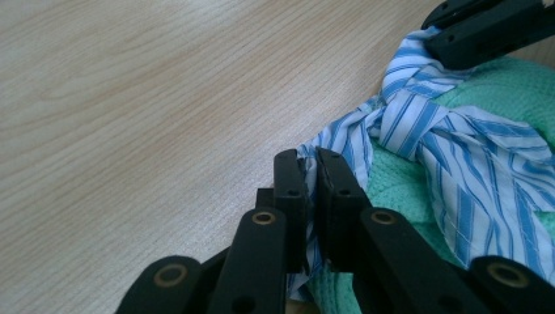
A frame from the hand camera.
**Question:** Estimate depth: the bench near (x=130, y=118). Use centimetres.
**Answer:** 11.8 cm, roughly.

**Question:** Kindly provide the distance between the bench near (x=130, y=118) and the spot at (x=397, y=141). Use centimetres.
**Answer:** Looks like 10.4 cm.

**Question:** i need the depth for the green garment near (x=398, y=187)
Use centimetres.
**Answer:** 9.3 cm or so.

**Question:** How far is the spot at (x=94, y=166) to the green garment near (x=398, y=187)? Use centimetres.
**Answer:** Around 11.2 cm.

**Question:** Tell me the distance from the camera to the spot at (x=255, y=241). Use centimetres.
**Answer:** 6.3 cm.

